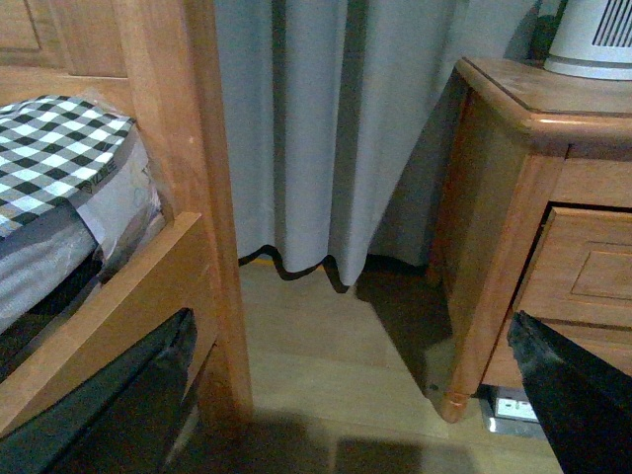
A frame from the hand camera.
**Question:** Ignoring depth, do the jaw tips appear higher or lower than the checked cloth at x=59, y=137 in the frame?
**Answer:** The jaw tips are lower in the frame.

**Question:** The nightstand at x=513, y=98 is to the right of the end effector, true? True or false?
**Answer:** true

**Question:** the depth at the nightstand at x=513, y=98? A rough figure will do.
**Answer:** I'd estimate 397 mm.

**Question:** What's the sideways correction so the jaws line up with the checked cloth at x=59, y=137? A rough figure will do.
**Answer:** About 201 mm to the left.

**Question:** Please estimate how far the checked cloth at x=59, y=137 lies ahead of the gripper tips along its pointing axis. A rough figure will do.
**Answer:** 216 mm.

